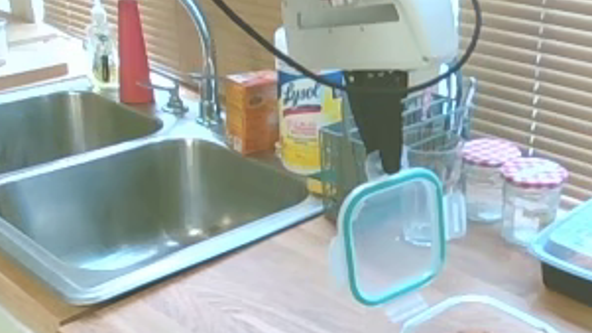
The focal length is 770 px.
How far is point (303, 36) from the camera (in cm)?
71.6
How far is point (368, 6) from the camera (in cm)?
63.4
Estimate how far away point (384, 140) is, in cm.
69.8
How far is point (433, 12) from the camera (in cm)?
59.3
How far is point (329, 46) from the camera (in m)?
0.69
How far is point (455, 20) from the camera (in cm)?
60.8
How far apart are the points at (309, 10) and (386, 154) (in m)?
0.15
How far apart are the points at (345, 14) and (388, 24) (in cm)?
5.8
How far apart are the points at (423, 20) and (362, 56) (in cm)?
8.7
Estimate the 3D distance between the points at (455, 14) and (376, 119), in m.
0.12
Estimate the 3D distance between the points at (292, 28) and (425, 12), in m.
0.18
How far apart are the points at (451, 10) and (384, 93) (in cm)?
10.1
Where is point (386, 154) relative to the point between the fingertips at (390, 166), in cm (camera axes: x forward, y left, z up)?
-2.0, 0.4, 0.8
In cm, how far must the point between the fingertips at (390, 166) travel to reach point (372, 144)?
2.7
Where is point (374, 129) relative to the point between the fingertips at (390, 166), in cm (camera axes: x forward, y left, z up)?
-2.2, 1.5, 3.1
